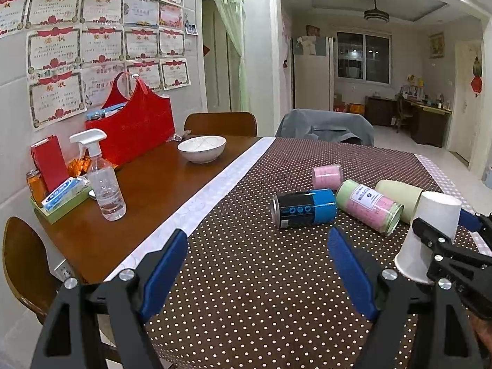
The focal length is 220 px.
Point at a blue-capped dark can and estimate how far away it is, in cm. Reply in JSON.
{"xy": [311, 207], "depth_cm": 36.5}
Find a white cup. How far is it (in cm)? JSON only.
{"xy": [437, 209], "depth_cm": 15.4}
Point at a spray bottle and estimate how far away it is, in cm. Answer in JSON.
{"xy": [100, 173], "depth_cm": 38.7}
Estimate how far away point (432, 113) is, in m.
2.716
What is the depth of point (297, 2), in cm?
303.2
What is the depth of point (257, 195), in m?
0.501
